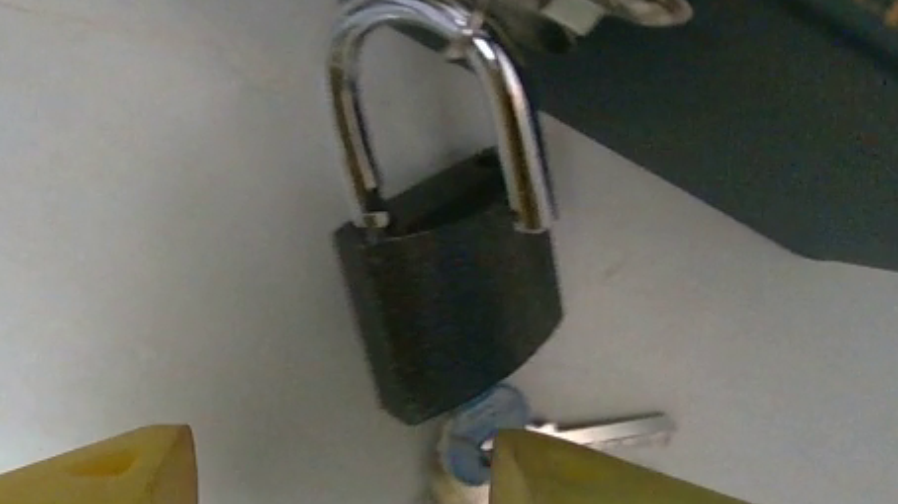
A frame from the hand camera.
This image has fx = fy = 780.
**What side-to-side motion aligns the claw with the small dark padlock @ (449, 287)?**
1.3 cm right

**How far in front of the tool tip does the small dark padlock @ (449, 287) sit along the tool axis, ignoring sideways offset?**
1.5 cm

